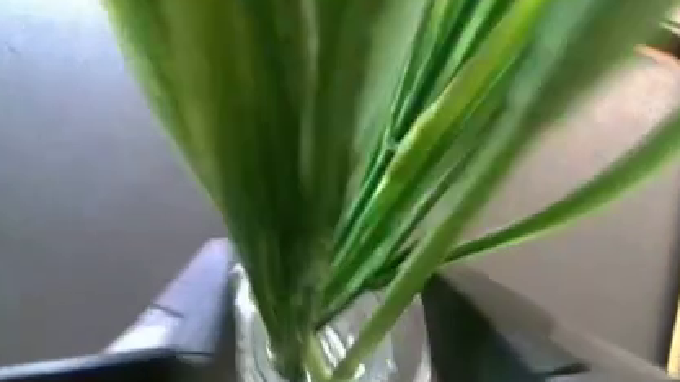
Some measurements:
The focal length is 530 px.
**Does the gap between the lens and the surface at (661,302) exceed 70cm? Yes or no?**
no

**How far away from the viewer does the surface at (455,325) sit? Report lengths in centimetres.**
around 9.6cm

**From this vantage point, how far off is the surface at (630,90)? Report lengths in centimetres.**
around 40.9cm

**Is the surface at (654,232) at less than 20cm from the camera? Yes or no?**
no

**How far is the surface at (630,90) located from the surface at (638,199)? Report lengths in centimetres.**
around 9.9cm

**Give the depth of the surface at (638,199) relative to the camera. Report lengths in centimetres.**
around 35.7cm

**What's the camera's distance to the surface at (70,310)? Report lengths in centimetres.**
around 23.2cm

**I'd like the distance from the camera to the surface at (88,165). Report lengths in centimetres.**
around 26.5cm

